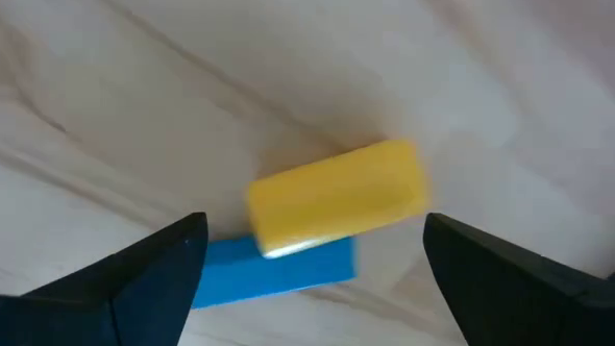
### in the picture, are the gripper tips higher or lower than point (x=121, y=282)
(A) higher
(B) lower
A

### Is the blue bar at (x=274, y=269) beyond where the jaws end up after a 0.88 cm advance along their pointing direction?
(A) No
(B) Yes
B

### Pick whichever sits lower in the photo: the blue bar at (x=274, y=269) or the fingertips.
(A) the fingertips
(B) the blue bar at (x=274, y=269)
B

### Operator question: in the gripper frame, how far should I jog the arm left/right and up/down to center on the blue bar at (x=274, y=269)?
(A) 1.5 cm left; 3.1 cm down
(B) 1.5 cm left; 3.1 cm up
A

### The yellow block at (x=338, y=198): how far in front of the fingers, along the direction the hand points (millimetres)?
10 mm

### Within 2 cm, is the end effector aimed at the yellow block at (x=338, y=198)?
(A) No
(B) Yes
B

